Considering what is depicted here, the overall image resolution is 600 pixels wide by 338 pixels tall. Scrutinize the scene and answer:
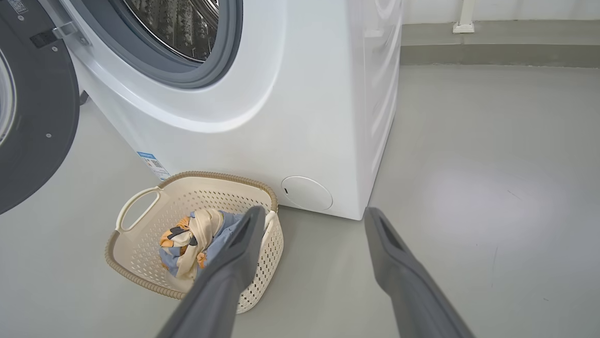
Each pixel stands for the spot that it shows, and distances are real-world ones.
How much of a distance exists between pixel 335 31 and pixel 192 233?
1.262 feet

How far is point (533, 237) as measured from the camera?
42.0 cm

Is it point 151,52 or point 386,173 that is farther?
point 386,173

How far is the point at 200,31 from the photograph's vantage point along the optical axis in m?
0.49

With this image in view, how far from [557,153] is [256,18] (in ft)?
2.22

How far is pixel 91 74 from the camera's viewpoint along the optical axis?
0.50 metres

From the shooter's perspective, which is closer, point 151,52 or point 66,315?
point 151,52

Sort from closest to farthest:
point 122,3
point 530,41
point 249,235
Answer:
point 249,235 → point 122,3 → point 530,41

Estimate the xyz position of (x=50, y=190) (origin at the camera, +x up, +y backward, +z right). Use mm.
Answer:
(-74, -858, -851)

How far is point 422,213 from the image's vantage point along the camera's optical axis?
502 mm

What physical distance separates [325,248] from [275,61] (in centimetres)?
34.4

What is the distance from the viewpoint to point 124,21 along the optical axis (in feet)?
1.45

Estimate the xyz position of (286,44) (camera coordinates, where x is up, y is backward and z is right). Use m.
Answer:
(0.143, -0.293, -0.016)

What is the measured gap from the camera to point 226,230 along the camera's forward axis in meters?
0.44

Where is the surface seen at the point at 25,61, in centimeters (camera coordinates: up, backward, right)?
(16.9, -38.9, -43.1)

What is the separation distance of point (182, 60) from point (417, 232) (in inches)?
20.74

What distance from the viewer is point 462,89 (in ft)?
2.57

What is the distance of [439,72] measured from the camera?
89.0cm

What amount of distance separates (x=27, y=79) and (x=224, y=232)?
399 millimetres

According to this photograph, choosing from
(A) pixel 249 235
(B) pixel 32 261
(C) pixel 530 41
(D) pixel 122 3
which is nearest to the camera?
(A) pixel 249 235

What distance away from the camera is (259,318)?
16.73 inches

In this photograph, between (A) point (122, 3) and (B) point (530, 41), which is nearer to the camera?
(A) point (122, 3)

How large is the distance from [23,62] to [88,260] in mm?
444
